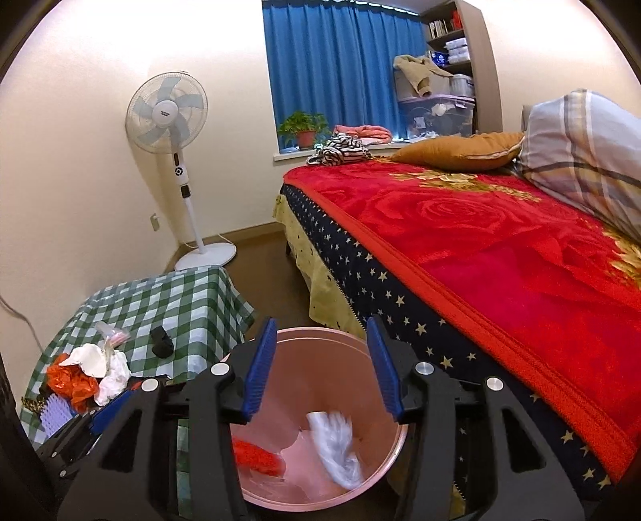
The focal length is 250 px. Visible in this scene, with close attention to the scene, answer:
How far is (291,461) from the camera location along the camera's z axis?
36.9cm

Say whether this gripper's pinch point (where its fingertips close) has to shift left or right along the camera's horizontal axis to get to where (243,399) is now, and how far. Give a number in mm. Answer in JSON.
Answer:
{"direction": "left", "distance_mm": 25}

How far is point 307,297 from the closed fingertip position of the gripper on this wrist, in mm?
897

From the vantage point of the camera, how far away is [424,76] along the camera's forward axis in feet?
5.14

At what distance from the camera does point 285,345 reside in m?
0.35

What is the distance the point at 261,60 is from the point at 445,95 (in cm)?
150.0

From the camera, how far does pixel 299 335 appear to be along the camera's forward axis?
0.35 metres

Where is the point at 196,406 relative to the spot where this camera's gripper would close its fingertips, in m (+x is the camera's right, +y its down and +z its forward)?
(-0.038, 0.006, -0.072)

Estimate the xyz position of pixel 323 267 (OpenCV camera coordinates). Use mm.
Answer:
(7, 7, 460)

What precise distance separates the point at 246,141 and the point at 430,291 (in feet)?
4.82

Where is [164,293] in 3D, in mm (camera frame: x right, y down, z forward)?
(-339, 67, 457)

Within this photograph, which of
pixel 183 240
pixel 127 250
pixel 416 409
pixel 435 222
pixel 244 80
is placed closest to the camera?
pixel 416 409

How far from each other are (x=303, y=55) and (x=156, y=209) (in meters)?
1.79

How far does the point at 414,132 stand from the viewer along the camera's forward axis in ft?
6.67

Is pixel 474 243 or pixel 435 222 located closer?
pixel 474 243

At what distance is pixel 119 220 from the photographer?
2.522ft

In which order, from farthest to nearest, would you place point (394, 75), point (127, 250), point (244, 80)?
point (394, 75) → point (244, 80) → point (127, 250)

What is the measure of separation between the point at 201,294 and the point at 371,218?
1.111ft

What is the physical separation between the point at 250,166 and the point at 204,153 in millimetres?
313

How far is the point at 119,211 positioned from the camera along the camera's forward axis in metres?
0.77

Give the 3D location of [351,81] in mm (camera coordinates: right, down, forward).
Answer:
(291, -1679, 1806)

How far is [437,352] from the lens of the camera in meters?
0.17

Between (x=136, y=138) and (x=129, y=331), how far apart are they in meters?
1.06

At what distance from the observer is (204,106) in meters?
0.95

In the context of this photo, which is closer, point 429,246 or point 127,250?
point 429,246

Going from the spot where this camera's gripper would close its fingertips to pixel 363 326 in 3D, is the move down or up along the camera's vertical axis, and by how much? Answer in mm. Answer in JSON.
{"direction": "down", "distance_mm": 49}

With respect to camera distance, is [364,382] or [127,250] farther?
[127,250]
